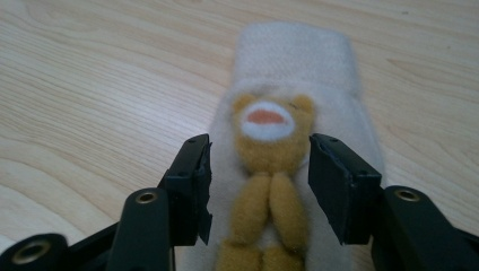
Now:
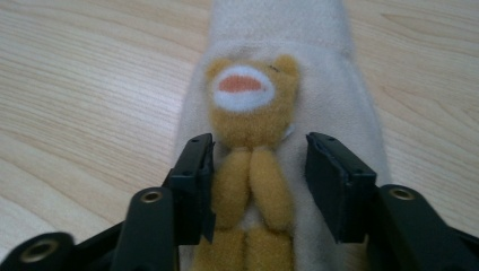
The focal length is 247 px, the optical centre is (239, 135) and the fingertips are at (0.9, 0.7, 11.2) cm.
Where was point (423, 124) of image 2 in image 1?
[424, 163]
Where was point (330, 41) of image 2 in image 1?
[340, 82]
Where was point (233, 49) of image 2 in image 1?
[255, 86]
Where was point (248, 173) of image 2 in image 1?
[268, 195]
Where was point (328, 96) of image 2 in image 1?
[338, 131]
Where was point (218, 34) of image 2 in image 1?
[242, 72]
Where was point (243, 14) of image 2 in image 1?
[264, 56]
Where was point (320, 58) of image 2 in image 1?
[331, 97]
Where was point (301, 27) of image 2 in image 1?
[314, 69]
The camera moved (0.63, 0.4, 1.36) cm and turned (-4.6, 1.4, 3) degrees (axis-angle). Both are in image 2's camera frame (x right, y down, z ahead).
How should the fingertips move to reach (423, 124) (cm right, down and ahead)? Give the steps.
In image 1: (424, 163)
Lens distortion: small
With the camera's turn undone = (424, 163) rotated by (4.6, -1.4, -3) degrees = (415, 133)
Shift in y = 133 - 124 = 9 px, too small to triangulate
Depth by eye ≈ 12.4 cm
Right of the camera ≈ 9.4 cm
Down from the camera ≈ -0.5 cm
Offset = (right, down, depth) - fingertips = (9.4, -0.5, 12.4) - (0.9, 0.7, 11.2) = (8.5, -1.2, 1.2) cm
Would the fingertips close on that exact spot? no
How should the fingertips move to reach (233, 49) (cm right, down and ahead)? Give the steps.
In image 1: (255, 86)
Lens distortion: small
With the camera's turn undone = (255, 86) rotated by (4.6, -1.4, -3) degrees = (246, 64)
Shift in y = 64 - 49 = 15 px
Pixels from centre = 64 - 135 = -71 px
Depth = (focal length · move down - pixels from centre · move ahead) / shift = (247 · 0.4 - (-71) · 1.36) / 15 = (98.8 - (-96.56)) / 15 = 195.36 / 15 = 13.0 cm
Right of the camera = (x - centre x) · depth / focal length = (233 - 239) · 13.0 / 247 = -0.3 cm
Down from the camera = (y - centre y) · depth / focal length = (49 - 135) · 13.0 / 247 = -4.5 cm
Offset = (right, down, depth) - fingertips = (-0.3, -4.5, 13.0) - (0.9, 0.7, 11.2) = (-1.2, -5.2, 1.8) cm
Would the fingertips close on that exact spot? no
